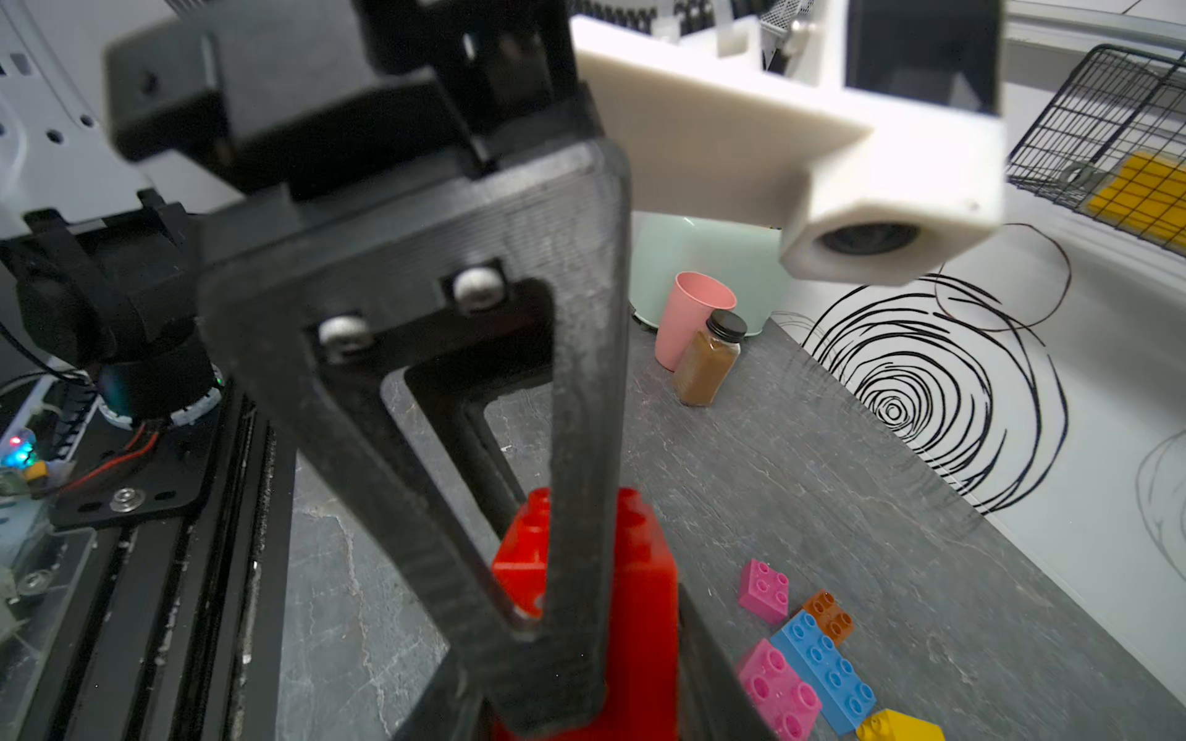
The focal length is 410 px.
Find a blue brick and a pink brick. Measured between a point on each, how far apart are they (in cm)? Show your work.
Blue brick: pixel (809, 649), depth ≈ 30.0 cm
Pink brick: pixel (763, 585), depth ≈ 32.7 cm
Difference in the image plane ≈ 3.7 cm
Depth difference = 32.7 − 30.0 = 2.7 cm
Distance = √(difference in the image plane² + depth difference²) = √(3.7² + 2.7²) = 4.6 cm
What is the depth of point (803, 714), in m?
0.180
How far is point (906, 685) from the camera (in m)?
0.323
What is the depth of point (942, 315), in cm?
53.8
